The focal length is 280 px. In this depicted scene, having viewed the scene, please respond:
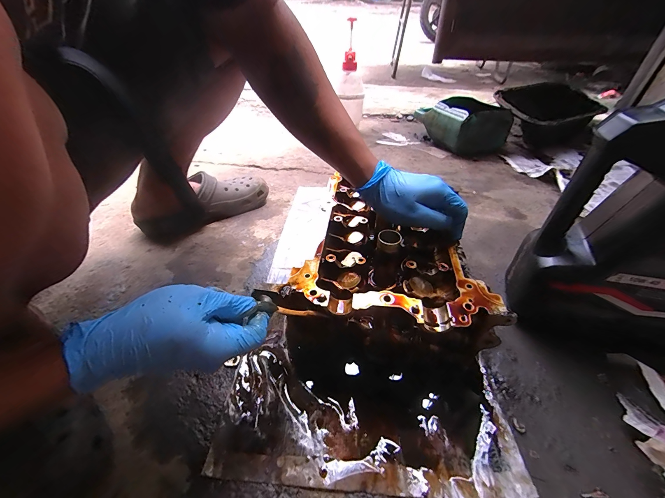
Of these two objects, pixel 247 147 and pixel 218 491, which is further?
pixel 247 147

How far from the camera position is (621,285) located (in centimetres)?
31.7

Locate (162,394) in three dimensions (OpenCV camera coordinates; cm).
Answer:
(-20.5, 17.6, 34.0)

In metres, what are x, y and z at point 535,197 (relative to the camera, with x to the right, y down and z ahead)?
(0.477, -0.122, 0.662)

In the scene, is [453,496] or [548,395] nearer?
[453,496]

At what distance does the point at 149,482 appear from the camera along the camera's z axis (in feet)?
0.903

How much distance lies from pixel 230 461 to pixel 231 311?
16.3 cm

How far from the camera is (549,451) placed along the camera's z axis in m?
0.296

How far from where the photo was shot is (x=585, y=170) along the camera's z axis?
30.4 cm

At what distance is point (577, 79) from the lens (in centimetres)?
162.5

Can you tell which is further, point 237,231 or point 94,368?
point 237,231

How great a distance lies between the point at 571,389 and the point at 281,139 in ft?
4.237

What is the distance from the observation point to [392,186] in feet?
1.088

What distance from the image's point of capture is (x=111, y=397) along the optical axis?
0.333m

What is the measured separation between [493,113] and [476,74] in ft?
4.845

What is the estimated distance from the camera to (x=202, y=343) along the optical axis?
0.221m

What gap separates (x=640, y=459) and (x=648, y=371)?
92 mm

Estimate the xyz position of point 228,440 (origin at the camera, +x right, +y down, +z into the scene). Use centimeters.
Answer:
(-11.2, 20.6, 30.3)

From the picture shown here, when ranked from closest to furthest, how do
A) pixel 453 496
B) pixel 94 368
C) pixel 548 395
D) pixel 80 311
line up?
pixel 94 368, pixel 453 496, pixel 548 395, pixel 80 311

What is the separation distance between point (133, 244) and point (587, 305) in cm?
73.1

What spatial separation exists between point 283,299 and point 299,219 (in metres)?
0.329

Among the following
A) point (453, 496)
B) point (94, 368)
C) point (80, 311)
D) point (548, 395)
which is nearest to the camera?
point (94, 368)

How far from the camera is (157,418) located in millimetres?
320
